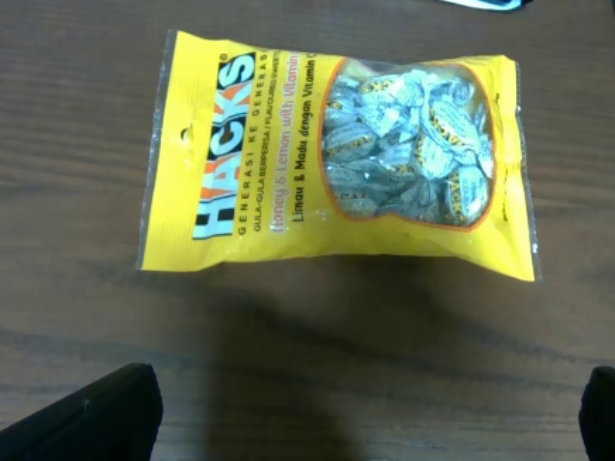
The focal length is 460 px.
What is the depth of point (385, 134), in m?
0.192
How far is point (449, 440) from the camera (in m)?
0.185
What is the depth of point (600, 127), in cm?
24.6
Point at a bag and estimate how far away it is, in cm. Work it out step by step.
Location: (327, 155)
Edge pixels: (151, 151), (523, 160)
Apparent size = sqrt((523 - 151)^2 + (160 - 151)^2) = 372 px
Physical size: about 16.5 cm
Distance from the camera = focal length * physical size / apparent size = 460 * 16.5 / 372 = 20.4 cm
